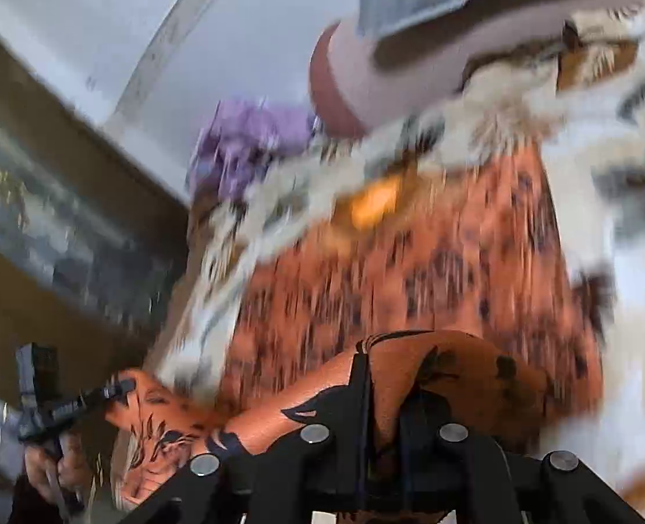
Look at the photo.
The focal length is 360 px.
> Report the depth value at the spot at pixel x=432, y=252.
0.329 metres
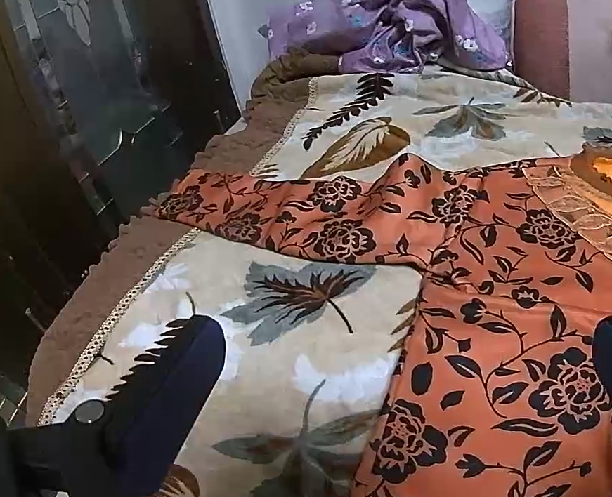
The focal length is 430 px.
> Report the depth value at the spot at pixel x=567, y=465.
0.242 metres
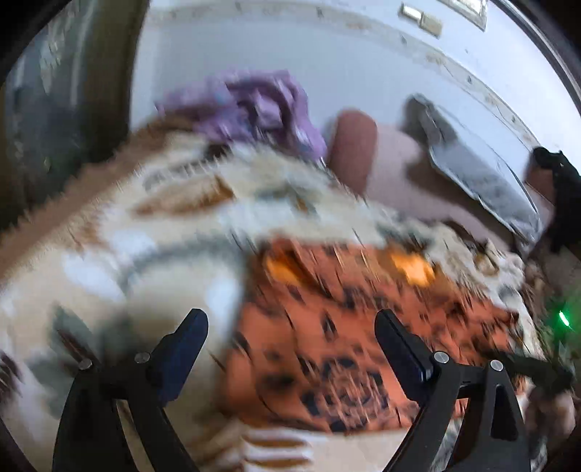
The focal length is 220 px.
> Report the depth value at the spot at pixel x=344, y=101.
0.604 metres
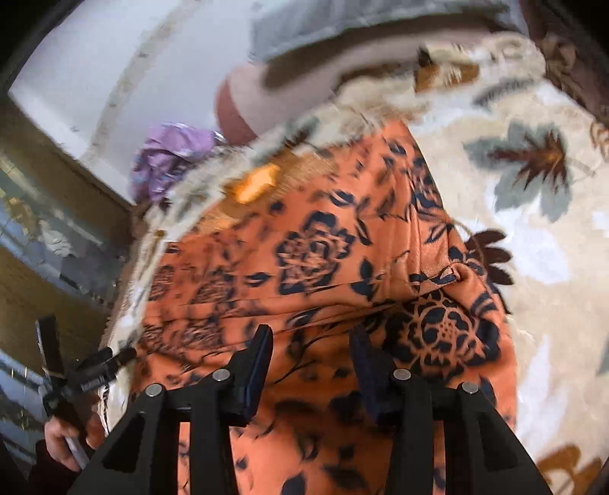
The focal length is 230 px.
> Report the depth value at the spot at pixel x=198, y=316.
0.229 metres
